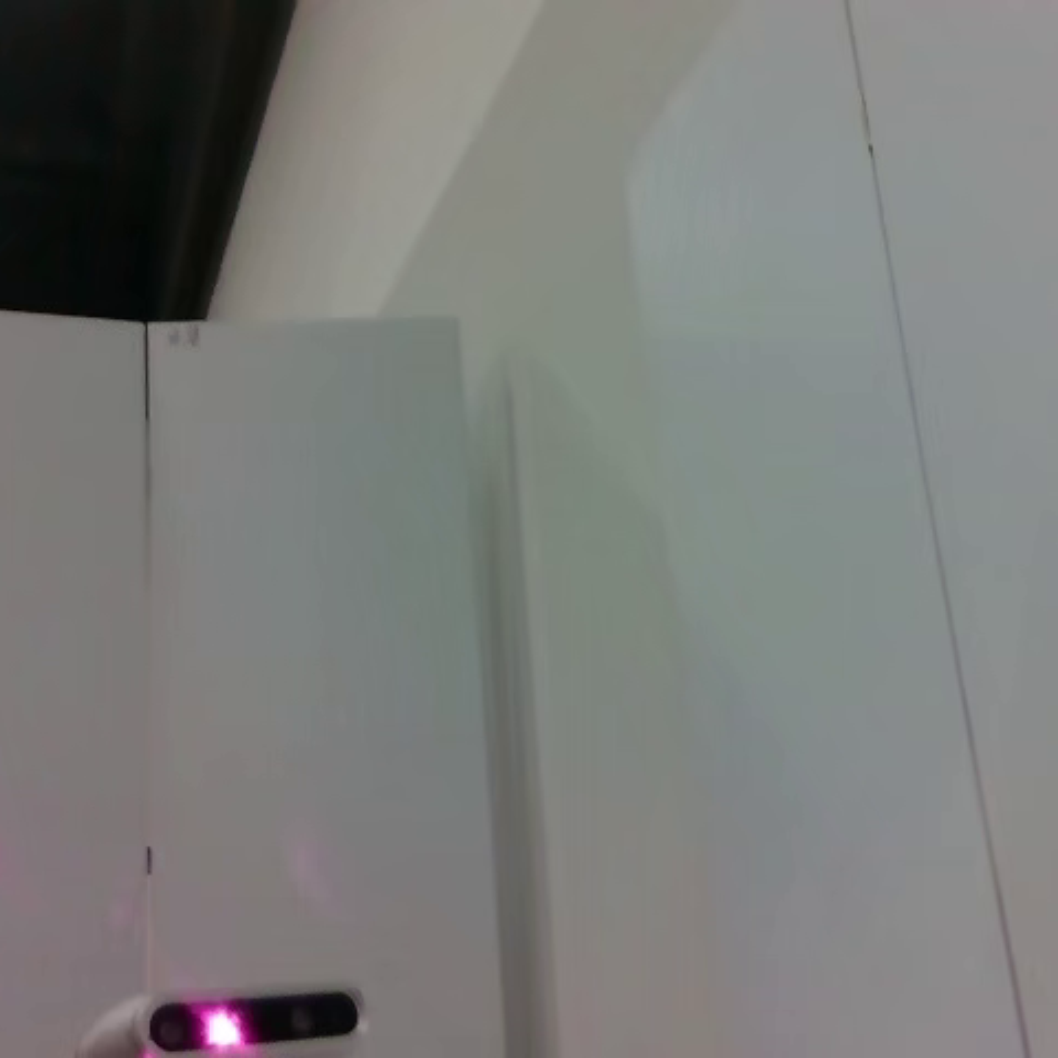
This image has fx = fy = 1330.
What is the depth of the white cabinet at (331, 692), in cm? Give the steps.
True span: about 32.9 cm
Edge pixels: (158, 698), (482, 687)
Apparent span = sqrt((482 - 158)^2 + (698 - 687)^2) = 324 px
Depth = focal length * true span / apparent span = 1330 * 32.9 / 324 = 135.1 cm
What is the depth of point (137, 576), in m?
1.408
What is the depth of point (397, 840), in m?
1.382
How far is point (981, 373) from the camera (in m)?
0.787
